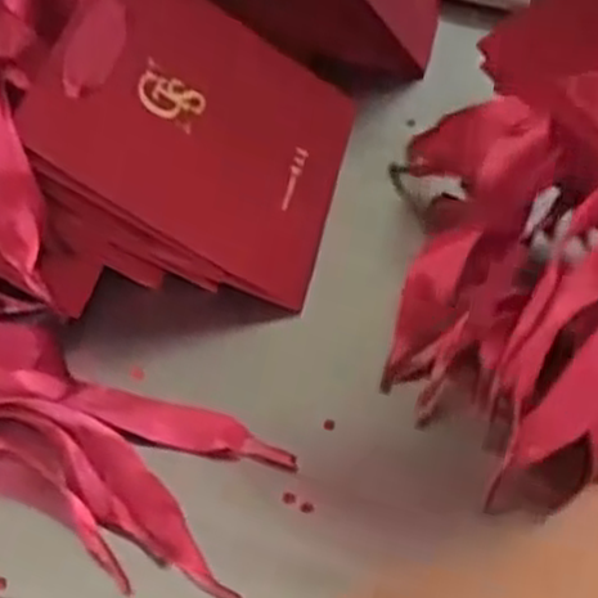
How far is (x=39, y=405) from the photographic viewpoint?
0.37 meters

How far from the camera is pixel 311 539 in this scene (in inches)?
22.26

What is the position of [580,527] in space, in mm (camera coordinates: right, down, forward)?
(71, 58, 238)

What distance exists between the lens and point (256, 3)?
0.51m

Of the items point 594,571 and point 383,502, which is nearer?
point 594,571

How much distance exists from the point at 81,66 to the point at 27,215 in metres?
0.07

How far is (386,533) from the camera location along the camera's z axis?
1.896ft

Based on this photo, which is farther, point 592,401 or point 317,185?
point 317,185

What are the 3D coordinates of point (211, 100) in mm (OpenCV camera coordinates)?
(-40, -90, 443)

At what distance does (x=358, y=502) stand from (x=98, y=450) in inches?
10.05

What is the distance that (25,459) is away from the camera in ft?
1.23

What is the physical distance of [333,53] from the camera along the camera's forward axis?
52.2 cm

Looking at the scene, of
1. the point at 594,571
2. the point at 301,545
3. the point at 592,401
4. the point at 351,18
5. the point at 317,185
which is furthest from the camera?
the point at 301,545

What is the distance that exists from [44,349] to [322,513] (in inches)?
9.81

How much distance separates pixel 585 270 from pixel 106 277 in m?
0.20

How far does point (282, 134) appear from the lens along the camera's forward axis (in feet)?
1.49

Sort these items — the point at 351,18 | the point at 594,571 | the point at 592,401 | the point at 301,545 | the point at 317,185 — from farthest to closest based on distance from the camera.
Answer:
the point at 301,545, the point at 351,18, the point at 317,185, the point at 592,401, the point at 594,571

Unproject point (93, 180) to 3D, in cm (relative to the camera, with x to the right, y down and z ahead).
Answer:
(-8.2, -4.7, 38.4)

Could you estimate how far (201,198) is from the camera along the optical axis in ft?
1.35

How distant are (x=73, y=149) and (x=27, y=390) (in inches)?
3.87

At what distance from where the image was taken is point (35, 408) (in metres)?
0.37

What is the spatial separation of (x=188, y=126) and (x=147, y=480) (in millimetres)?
165

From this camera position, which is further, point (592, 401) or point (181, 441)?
point (181, 441)
